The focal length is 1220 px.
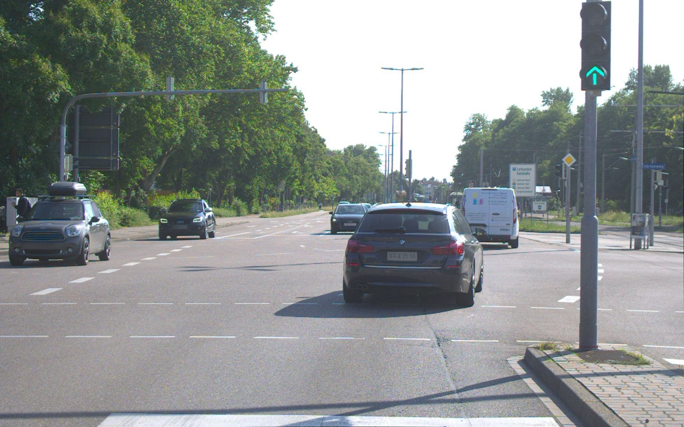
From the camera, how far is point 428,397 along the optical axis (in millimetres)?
9334

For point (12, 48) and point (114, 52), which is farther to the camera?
point (114, 52)

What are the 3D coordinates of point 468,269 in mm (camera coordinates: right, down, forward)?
(1713, 804, 16283)

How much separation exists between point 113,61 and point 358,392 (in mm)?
43059

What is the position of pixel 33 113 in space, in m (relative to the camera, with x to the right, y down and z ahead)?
(-11.17, -3.48, 44.50)

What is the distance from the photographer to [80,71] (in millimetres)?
49568

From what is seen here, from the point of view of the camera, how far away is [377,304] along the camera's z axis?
17.1 m

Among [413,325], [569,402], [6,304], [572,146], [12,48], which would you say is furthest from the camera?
[572,146]

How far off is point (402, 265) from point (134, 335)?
4.24 meters

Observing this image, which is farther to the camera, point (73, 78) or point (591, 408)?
point (73, 78)

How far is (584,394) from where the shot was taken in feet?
29.0

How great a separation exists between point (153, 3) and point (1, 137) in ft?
37.1

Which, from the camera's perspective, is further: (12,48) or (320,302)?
(12,48)

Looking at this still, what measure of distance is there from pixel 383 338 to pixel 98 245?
16.5 metres

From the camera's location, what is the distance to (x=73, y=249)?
28281 mm

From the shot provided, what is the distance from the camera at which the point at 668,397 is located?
8668 mm

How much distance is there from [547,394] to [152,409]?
308 centimetres

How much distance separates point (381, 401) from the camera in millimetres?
9136

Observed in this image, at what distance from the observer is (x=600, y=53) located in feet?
36.1

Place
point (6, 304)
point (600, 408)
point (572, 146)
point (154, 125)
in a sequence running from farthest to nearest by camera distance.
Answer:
point (154, 125) → point (572, 146) → point (6, 304) → point (600, 408)

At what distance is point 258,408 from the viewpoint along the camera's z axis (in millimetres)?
8781

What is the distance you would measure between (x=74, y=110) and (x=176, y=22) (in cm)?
999

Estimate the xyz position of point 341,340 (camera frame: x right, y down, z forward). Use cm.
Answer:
(2, 138, 1293)
